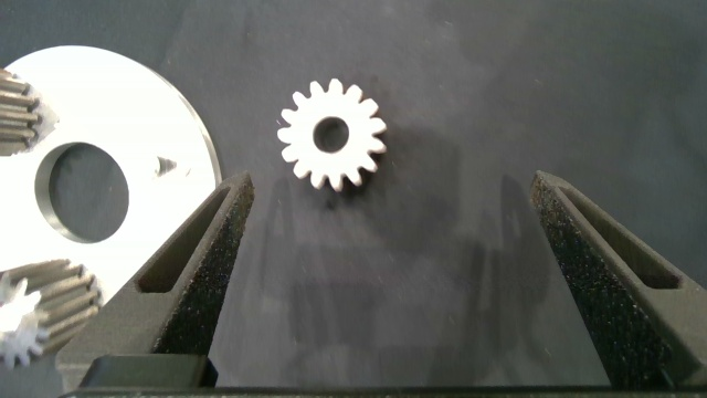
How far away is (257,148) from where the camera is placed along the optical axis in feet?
0.558

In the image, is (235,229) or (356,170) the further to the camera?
(356,170)

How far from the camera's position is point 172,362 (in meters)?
0.061

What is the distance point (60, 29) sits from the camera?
174 millimetres

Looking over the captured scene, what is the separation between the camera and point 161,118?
16.4cm

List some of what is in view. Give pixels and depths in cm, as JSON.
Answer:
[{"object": "gear", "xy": [331, 134], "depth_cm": 15.8}]

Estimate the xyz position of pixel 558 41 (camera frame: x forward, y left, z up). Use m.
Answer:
(0.151, -0.085, 0.067)

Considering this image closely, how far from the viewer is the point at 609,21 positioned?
0.148 metres

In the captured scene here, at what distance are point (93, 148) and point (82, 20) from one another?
0.061 meters

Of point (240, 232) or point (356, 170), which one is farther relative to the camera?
point (356, 170)

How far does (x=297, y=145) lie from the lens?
0.141 meters

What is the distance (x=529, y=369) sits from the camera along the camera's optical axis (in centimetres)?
16.7

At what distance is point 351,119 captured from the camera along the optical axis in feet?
0.453

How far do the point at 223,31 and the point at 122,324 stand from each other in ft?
0.464

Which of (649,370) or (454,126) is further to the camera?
(454,126)

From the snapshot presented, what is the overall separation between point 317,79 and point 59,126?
0.126 m

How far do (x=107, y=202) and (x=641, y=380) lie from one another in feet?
0.710

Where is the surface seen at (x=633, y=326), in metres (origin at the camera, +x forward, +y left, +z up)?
(0.075, -0.058, -0.027)
